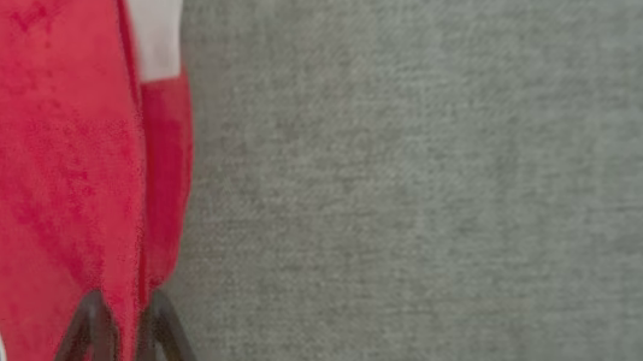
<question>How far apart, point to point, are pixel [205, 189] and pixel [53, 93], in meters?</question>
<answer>0.028</answer>
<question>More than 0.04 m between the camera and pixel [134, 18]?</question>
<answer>Yes</answer>
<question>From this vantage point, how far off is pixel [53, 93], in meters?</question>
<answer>0.085</answer>
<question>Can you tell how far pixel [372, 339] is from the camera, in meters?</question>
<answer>0.096</answer>
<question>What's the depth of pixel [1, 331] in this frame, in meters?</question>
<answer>0.085</answer>
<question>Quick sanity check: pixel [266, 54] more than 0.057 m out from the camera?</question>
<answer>Yes</answer>
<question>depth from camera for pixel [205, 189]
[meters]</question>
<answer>0.092</answer>
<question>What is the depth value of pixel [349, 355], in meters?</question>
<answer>0.096</answer>
